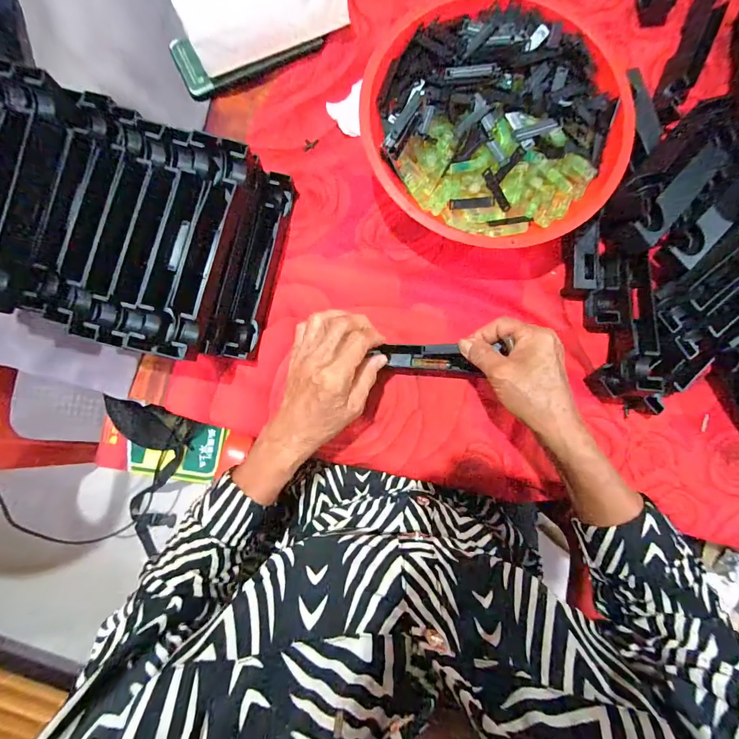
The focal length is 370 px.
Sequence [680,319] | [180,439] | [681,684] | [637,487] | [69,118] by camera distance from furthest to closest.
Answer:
[180,439]
[637,487]
[680,319]
[69,118]
[681,684]

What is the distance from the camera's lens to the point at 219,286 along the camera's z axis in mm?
343

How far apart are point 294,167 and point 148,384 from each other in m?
0.285

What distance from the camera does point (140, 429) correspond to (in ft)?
2.662

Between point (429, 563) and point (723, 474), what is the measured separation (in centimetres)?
37.9

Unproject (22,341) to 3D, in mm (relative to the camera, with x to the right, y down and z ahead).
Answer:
(-374, -31, 409)

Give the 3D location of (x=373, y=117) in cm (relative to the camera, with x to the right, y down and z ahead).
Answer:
(0.4, -23.8, 34.4)

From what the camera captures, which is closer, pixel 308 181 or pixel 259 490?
pixel 259 490

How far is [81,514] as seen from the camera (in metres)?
0.963

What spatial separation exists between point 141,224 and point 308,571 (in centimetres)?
30.9

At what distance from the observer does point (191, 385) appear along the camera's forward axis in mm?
397

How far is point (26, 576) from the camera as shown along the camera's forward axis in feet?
3.762

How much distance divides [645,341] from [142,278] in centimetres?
47.9

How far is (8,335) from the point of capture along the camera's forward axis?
40.6cm

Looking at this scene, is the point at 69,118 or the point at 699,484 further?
the point at 699,484

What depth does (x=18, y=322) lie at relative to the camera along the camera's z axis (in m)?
0.402

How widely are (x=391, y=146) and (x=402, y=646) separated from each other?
40.1 centimetres

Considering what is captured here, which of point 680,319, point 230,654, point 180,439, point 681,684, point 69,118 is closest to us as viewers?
point 230,654

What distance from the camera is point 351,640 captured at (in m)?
0.206

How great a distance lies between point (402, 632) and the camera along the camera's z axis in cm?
20.7

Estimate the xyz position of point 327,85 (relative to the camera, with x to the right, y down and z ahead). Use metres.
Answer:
(-0.047, -0.320, 0.410)

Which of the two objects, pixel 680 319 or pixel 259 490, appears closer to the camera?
pixel 259 490

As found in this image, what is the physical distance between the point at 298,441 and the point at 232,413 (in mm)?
122
